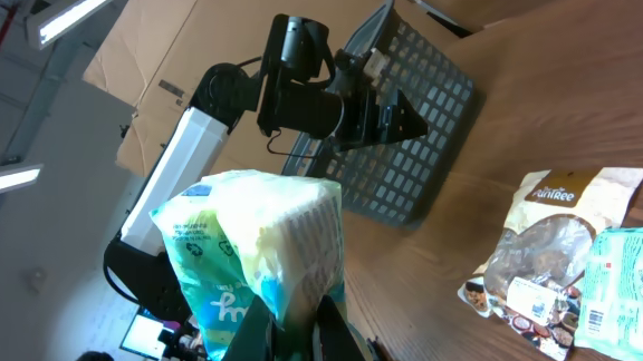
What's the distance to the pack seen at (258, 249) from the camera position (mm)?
81 mm from the camera.
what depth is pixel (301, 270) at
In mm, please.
84 mm, roughly.
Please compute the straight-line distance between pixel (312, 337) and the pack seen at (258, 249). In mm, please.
23 mm
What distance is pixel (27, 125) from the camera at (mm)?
About 2707 mm from the camera.
